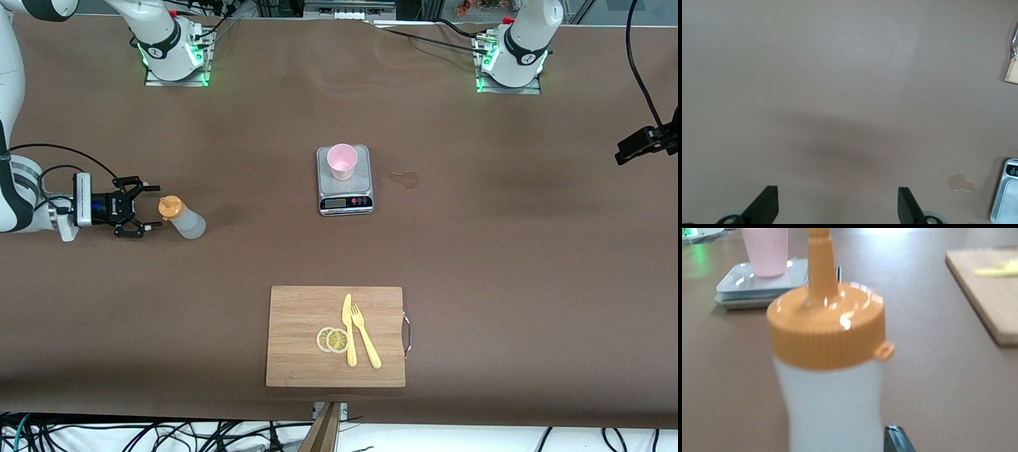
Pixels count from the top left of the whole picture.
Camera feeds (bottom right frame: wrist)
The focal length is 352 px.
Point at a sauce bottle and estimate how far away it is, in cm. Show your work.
Pixel: (828, 403)
Opposite edges: (777, 372), (887, 360)
Span in pixels = √((887 − 777)² + (372 − 360)²) = 111 px
Actual span ≈ 4.8 cm
Depth = focal length × actual span ÷ span in pixels = 352 × 4.8 ÷ 111 = 15.2 cm
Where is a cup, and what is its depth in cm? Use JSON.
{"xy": [764, 246], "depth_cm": 54.2}
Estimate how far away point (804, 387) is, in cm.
14.6
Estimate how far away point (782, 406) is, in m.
0.34
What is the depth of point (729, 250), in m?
0.93
